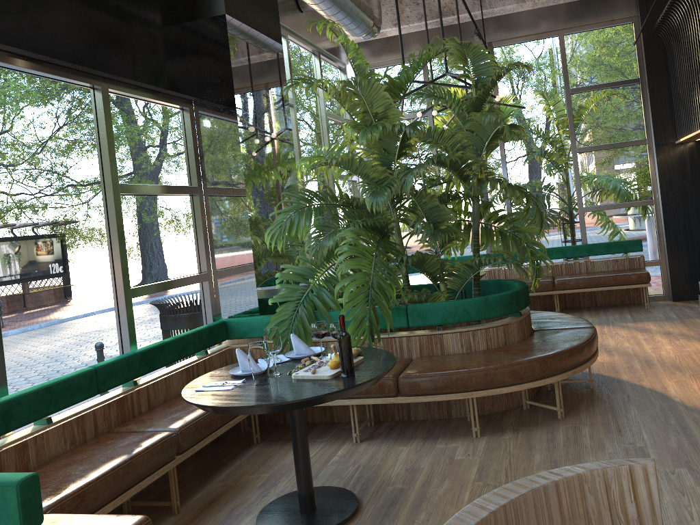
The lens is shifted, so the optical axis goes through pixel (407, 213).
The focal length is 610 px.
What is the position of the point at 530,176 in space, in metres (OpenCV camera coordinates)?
(1.72, -0.53, 8.48)

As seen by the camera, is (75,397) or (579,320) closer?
(75,397)

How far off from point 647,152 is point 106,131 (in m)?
6.63

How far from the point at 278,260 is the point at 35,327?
2163mm

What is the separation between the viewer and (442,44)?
18.7ft

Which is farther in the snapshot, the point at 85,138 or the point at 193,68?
the point at 193,68

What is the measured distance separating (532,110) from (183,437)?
647cm

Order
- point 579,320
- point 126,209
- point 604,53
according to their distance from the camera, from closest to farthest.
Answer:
point 126,209
point 579,320
point 604,53

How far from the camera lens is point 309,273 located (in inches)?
188

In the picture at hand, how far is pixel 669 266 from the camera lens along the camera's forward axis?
7859 millimetres

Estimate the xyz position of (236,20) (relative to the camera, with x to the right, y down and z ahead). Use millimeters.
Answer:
(-1425, -1605, 5026)

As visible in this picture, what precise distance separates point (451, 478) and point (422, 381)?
67 centimetres

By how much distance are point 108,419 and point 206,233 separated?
1.75 metres

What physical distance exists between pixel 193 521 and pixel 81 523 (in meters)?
1.05

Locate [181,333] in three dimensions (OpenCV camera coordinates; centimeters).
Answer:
(-171, 90, 458)

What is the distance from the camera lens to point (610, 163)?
27.0 feet

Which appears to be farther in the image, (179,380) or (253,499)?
(179,380)

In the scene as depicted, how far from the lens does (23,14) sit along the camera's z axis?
3.32m

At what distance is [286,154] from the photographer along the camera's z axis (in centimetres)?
567

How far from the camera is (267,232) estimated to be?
15.7 ft

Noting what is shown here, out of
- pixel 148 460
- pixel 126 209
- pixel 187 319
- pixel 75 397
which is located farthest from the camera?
pixel 187 319

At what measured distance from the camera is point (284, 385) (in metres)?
2.92

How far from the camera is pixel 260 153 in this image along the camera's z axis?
5172mm
